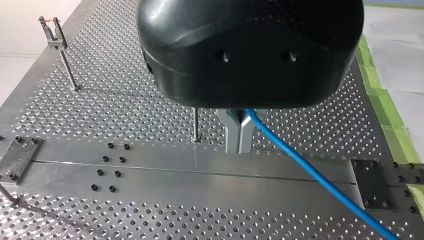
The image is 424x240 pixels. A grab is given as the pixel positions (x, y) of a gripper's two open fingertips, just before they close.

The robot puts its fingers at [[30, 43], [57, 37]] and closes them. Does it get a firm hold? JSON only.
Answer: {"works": false, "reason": "finger_hits_object"}

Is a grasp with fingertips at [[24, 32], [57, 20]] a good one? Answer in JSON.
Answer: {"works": false, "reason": "misses"}

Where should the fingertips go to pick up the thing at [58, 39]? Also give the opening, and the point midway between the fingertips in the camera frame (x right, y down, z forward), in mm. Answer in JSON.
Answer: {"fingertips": [[43, 41], [61, 25]], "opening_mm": 60, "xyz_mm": [-304, -175, 572]}

